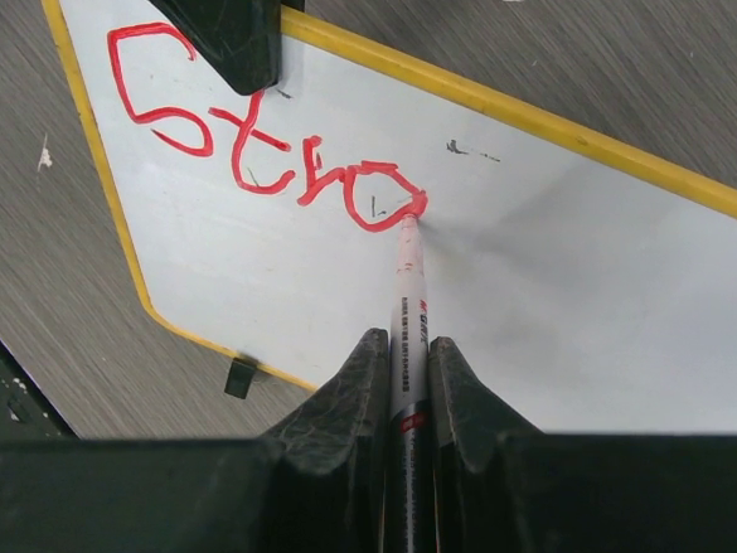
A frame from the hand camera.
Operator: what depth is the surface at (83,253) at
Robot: 35.6 centimetres.
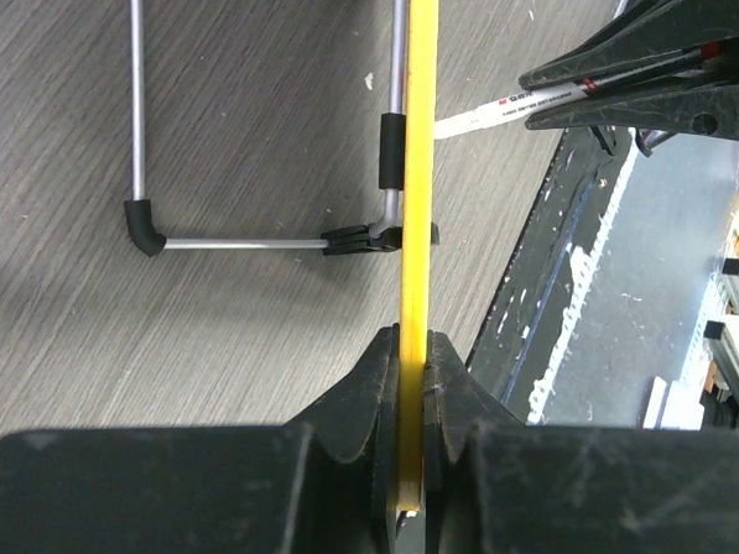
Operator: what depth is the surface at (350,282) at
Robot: 33.1 centimetres.
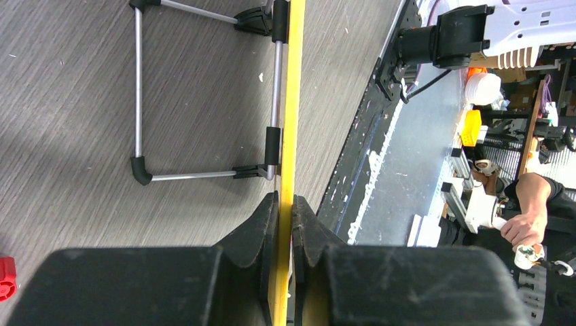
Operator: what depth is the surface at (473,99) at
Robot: 91.2 centimetres.
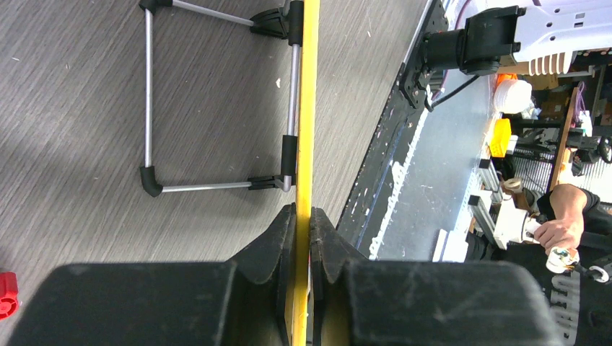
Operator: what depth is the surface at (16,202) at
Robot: 19.7 centimetres.
